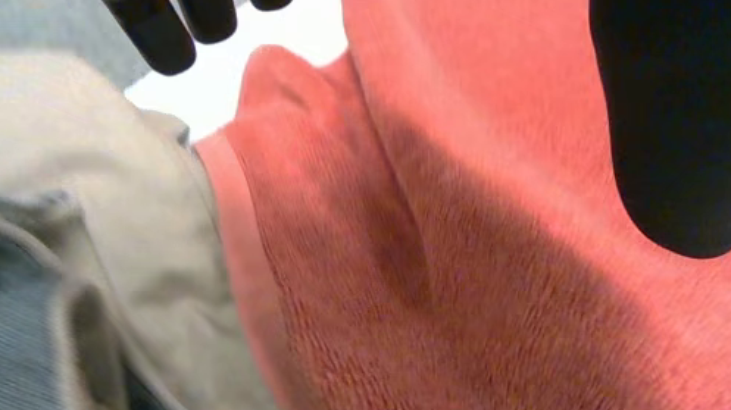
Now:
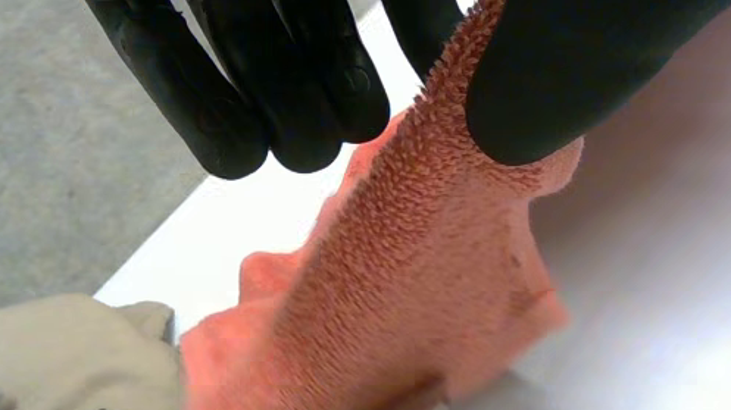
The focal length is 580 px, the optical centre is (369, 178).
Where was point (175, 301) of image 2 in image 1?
[197, 124]
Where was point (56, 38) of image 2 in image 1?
out of view
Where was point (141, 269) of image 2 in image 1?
[165, 87]
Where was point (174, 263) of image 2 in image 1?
[203, 84]
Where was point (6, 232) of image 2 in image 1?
[15, 8]
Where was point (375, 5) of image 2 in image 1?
out of view
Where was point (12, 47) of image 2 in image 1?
out of view
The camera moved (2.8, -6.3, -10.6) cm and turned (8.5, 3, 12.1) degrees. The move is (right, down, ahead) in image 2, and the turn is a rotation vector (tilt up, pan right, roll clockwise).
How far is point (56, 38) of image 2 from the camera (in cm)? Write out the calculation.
In image 1: out of view, so can't triangulate
Estimated depth ≈ 60.8 cm
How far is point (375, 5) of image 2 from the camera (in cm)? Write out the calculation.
In image 1: out of view, so can't triangulate
Estimated depth ≈ 81.5 cm
